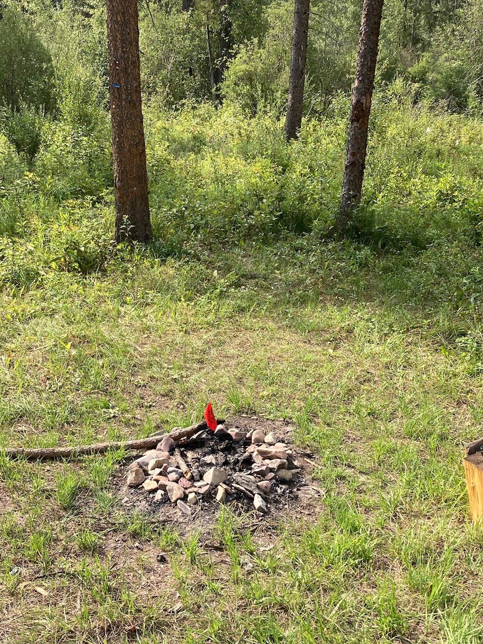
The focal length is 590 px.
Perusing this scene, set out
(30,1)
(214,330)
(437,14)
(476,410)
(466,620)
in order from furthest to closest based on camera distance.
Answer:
(437,14)
(30,1)
(214,330)
(476,410)
(466,620)

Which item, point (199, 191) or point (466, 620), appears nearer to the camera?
point (466, 620)

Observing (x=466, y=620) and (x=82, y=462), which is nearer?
(x=466, y=620)

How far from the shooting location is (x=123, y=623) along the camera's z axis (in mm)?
2877

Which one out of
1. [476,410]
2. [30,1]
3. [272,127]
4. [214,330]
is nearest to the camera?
[476,410]

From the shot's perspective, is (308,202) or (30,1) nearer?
(308,202)

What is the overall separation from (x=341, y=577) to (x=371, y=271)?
16.0ft

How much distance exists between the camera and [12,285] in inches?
256

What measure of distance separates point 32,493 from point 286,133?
10.5m

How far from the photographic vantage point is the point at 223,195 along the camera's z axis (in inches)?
368

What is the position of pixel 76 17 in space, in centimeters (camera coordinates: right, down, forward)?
(-628, -1158, 2196)

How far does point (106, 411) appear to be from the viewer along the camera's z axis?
462 centimetres

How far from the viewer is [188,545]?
10.9 ft

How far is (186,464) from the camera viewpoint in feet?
12.9

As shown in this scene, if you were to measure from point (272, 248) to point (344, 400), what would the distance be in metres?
3.81

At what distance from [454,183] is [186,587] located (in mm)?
8588

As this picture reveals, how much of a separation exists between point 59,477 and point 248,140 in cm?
1031

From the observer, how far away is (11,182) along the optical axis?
9.30 metres

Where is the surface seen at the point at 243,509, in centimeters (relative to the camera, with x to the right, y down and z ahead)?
(1, 113, 363)

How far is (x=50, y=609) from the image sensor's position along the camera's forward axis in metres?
2.94

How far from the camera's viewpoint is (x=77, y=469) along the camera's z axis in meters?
3.96

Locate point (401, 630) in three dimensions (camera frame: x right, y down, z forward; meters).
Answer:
(0.73, 1.41, 2.79)

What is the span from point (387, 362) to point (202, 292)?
2394 millimetres
